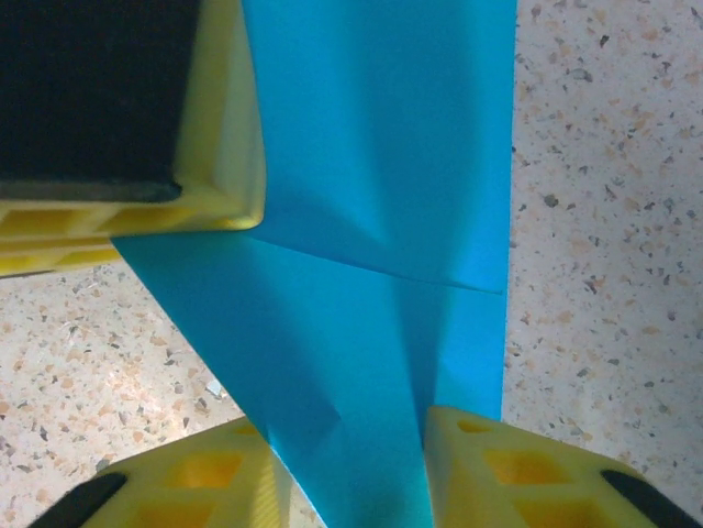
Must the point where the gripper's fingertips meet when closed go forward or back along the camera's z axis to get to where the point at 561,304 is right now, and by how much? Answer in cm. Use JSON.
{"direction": "forward", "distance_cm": 1.7}

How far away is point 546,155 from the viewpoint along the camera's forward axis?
0.115m

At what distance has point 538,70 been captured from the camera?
11.8 cm

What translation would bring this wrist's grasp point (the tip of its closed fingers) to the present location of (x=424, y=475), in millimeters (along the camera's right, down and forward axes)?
(15, 12, 4)

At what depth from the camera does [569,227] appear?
11.3cm

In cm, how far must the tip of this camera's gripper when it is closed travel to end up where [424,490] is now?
2.2

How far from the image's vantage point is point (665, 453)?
0.105 metres

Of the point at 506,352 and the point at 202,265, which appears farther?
the point at 506,352

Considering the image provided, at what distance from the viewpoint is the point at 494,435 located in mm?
76

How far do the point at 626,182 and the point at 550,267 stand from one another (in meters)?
0.031

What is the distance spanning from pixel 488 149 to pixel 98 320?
115 mm

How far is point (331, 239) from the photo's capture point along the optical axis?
9.8 centimetres

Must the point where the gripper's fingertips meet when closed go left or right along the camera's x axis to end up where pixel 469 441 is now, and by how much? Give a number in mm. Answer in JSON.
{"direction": "right", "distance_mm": 19}

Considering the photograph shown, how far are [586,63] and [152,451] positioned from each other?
139 millimetres

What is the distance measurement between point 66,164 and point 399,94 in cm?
8.8

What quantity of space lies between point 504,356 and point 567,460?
44 mm

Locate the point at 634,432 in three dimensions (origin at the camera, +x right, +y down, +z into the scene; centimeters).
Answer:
(7.0, 4.1, 10.6)

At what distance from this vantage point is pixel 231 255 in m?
0.081

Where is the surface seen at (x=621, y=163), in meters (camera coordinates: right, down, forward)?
(0.072, -0.028, 0.114)

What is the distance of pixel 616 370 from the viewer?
0.108m

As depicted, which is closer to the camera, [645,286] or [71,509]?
[71,509]

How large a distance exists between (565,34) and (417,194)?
0.065 meters

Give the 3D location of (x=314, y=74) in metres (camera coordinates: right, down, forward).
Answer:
(-0.009, -0.047, 0.104)

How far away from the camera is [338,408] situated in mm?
90
